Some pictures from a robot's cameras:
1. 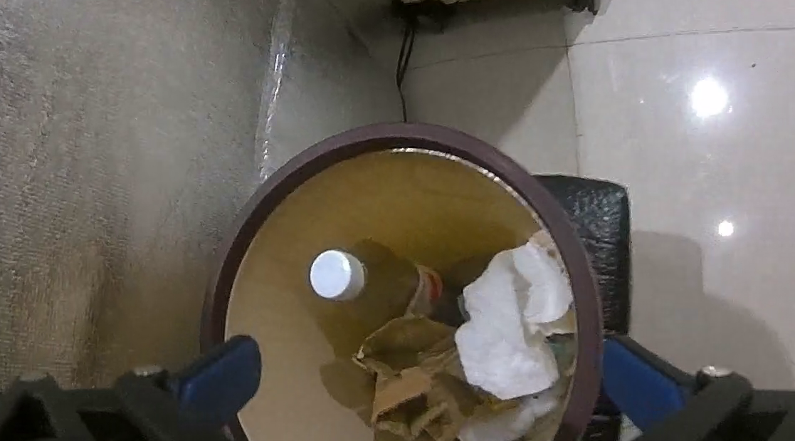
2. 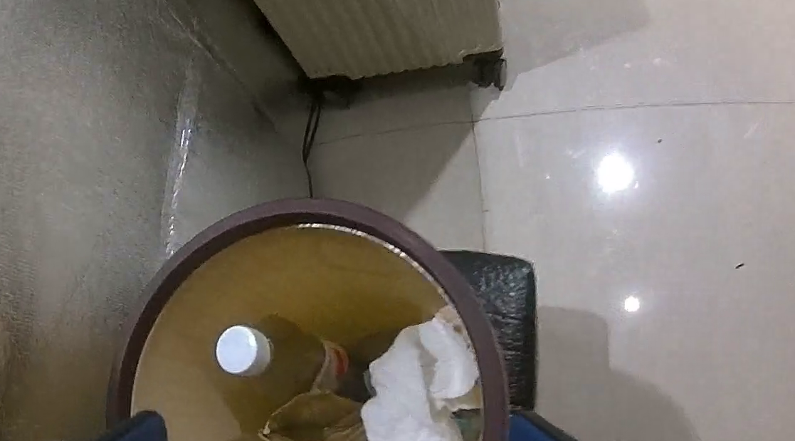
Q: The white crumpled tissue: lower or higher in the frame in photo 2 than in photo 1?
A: lower
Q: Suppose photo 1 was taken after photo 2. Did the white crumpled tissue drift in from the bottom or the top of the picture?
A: the bottom
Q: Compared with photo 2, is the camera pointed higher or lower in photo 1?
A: lower
